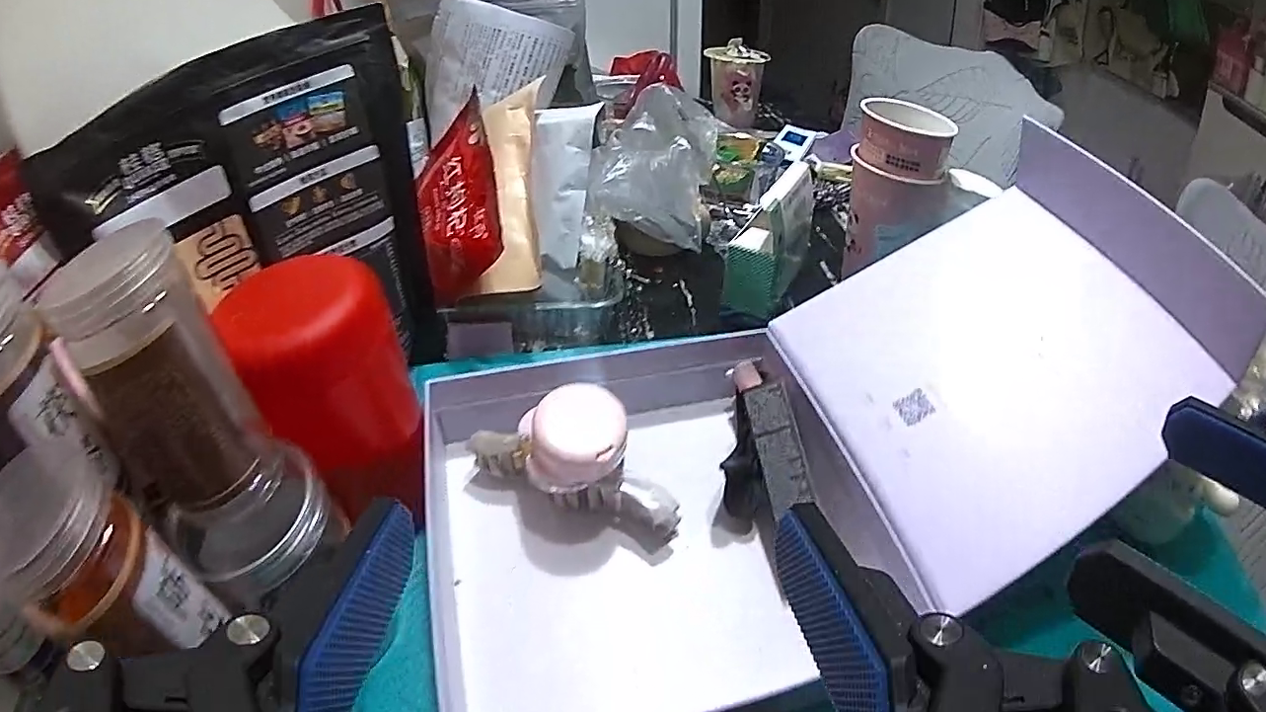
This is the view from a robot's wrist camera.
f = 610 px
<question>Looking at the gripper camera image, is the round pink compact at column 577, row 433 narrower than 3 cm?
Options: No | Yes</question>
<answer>No</answer>
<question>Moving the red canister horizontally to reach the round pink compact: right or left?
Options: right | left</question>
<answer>right</answer>
